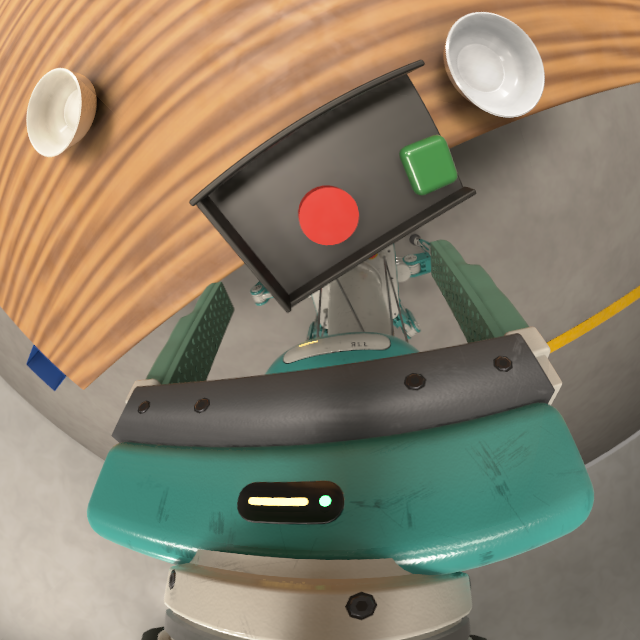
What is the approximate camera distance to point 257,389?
0.220 ft

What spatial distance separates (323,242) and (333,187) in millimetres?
50

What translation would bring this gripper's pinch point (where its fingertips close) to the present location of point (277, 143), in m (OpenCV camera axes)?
(-0.037, -0.118, 0.052)

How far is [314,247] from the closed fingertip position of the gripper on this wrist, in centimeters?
13.1

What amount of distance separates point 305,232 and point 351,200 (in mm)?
49

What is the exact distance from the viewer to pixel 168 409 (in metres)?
0.067

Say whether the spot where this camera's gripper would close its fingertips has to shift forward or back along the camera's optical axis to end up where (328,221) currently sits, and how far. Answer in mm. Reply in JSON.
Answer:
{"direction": "forward", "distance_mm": 92}

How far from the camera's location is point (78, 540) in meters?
2.065

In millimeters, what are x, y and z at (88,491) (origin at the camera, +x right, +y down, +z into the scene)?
(-3131, 2319, 2605)

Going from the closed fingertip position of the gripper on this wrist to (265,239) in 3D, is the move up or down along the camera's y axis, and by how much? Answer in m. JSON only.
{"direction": "up", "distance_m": 0.052}

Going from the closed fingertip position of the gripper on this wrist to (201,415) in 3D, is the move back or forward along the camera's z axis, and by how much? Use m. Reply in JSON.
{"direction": "back", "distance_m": 0.087}

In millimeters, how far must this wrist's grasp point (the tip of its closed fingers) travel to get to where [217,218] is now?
124

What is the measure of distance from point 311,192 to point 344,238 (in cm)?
5.0

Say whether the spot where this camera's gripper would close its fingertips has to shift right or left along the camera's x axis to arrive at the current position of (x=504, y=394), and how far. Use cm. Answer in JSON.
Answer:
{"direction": "right", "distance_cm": 3.4}

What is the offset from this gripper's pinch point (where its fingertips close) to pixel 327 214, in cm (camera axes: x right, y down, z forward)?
(0.4, -6.7, 8.9)

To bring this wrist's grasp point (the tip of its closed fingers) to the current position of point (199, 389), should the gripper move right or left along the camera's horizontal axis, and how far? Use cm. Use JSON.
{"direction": "left", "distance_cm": 3.4}

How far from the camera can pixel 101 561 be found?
2143 mm

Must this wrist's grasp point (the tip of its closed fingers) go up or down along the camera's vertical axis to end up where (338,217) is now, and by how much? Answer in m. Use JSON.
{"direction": "up", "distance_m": 0.066}

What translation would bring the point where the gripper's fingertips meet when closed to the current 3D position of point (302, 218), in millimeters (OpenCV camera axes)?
(-18, -63, 88)

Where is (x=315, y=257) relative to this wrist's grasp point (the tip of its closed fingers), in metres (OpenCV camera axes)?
(-0.007, -0.037, 0.128)
